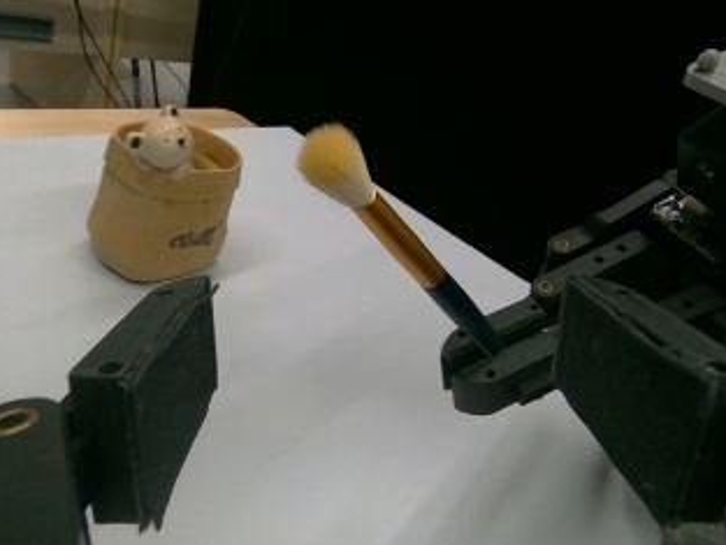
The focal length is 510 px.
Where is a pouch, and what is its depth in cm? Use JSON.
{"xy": [165, 209], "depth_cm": 28.0}
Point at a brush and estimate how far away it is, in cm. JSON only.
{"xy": [388, 228], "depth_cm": 11.3}
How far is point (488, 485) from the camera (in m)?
0.268
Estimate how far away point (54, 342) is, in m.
0.249
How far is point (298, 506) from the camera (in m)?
0.222
